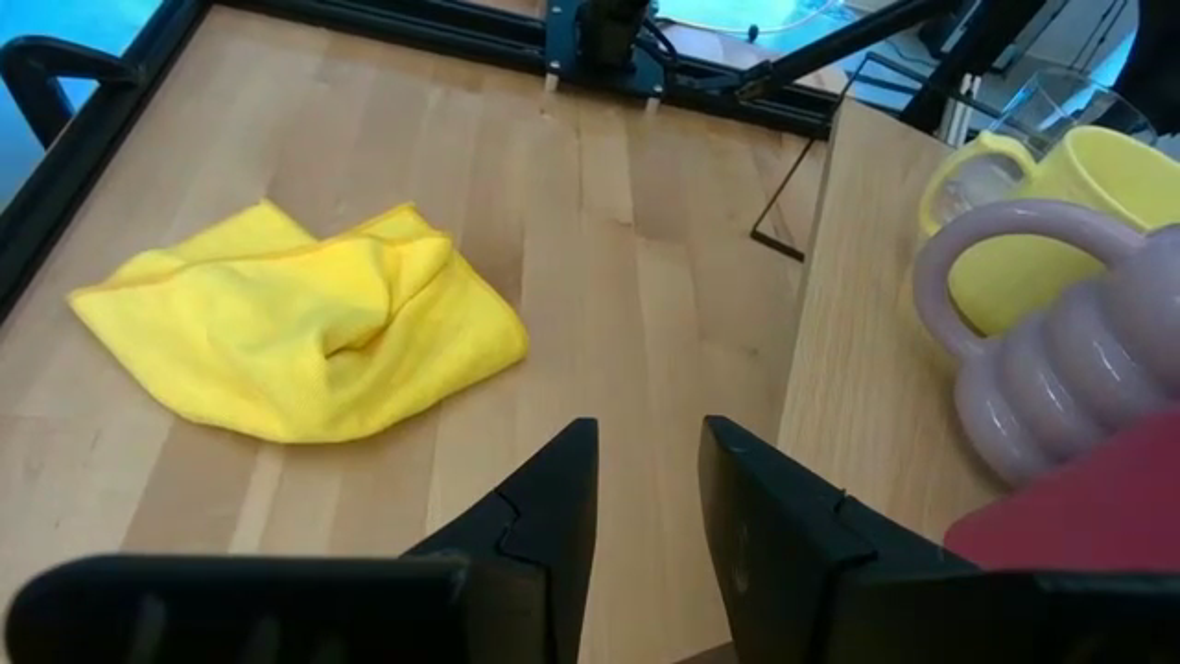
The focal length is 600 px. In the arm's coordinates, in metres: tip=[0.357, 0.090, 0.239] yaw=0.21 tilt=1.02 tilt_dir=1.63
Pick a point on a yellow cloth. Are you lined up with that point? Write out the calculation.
Yellow cloth: at (303, 323)
Going straight down, the gripper lands: below the picture
Offset right in the picture ≈ -0.131 m
Offset up in the picture ≈ 0.157 m
Picture right, in the arm's axes = (cos(yaw), sin(yaw)) = (cos(0.21), sin(0.21)) = (0.978, 0.208)
Picture up, in the arm's axes = (-sin(yaw), cos(yaw)) = (-0.208, 0.978)
Move = offset right × picture right + offset up × picture up = -0.131 × (0.978, 0.208) + 0.157 × (-0.208, 0.978) = (-0.161, 0.126) m
Target = tip + move = (0.357, 0.090) + (-0.161, 0.126) = (0.196, 0.216) m
Distance to move = √((-0.161)² + 0.126²) = 0.204 m
Lined up (within 0.02 m)? 0.204 ≥ 0.02, so no
